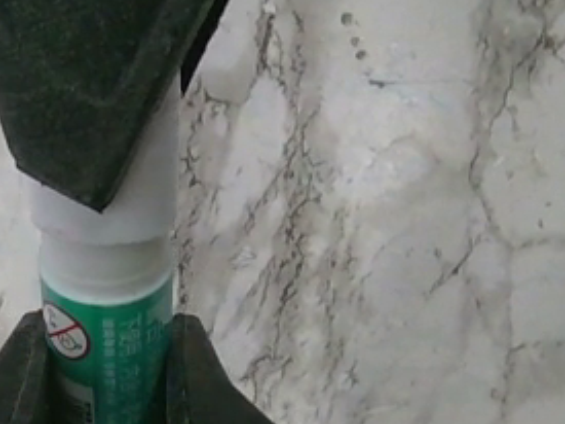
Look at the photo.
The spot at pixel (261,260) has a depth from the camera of 36 centimeters.
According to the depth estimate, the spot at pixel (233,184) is 37 centimeters from the camera.
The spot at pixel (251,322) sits 35 centimeters from the camera.
